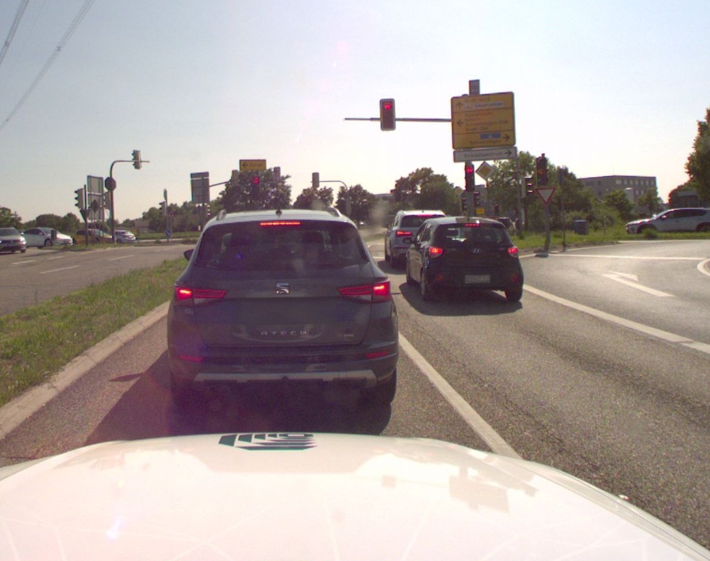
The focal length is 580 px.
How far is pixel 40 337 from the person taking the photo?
238 inches

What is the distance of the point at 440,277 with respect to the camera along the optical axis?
10.5 m

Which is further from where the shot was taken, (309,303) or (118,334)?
(118,334)

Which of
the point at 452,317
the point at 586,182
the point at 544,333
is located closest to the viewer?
the point at 544,333

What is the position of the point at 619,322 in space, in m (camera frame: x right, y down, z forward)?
(3.48, 0.51, 8.79)

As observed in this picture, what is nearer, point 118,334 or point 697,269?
point 118,334

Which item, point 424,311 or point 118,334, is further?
point 424,311

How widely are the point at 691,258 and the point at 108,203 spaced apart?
3023 cm

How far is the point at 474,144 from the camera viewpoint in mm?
25036

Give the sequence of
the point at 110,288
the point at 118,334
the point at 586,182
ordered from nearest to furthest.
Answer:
1. the point at 118,334
2. the point at 110,288
3. the point at 586,182

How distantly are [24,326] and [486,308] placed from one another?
6.84 meters

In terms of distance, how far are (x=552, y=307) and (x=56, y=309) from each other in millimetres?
7870

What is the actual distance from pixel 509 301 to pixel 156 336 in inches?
242

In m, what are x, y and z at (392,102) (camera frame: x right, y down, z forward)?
(1.40, -7.60, 24.80)

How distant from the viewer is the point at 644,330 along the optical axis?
8257mm

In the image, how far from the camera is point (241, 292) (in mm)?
4029

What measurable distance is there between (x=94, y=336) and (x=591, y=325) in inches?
255

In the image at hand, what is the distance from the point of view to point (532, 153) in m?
68.4

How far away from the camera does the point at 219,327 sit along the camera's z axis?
4.03 meters

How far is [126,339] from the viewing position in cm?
696

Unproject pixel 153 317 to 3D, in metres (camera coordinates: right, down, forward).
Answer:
(-3.08, 0.56, 8.40)

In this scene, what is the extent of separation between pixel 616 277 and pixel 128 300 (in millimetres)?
10997

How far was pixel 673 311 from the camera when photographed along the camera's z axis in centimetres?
995
